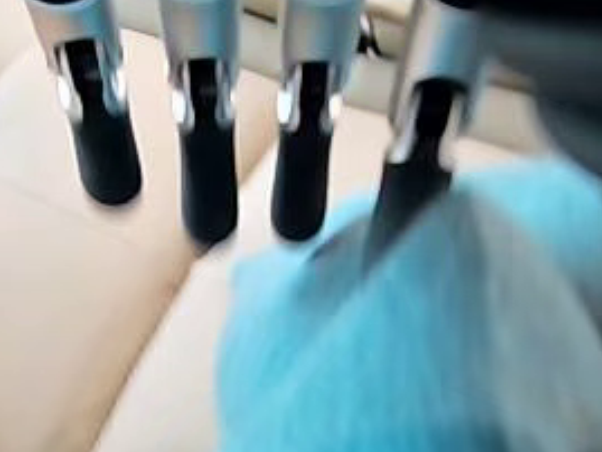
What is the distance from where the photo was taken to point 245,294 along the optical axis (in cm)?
12.7

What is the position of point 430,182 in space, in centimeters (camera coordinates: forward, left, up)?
(12.5, -2.3, 0.8)

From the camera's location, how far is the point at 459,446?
73 millimetres

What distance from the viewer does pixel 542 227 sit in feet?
0.350

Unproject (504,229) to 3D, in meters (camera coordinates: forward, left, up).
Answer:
(0.087, -0.025, 0.000)

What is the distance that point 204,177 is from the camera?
0.651 feet

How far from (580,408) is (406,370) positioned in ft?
0.085

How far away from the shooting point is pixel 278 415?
7.8cm

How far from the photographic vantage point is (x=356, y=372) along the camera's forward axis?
0.077 m

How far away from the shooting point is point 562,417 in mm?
83

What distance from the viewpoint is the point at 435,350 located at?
0.077 meters

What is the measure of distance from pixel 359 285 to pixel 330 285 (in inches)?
0.56

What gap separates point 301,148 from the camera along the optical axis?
0.182 m

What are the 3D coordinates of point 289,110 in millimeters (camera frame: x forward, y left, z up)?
(178, 3, 29)
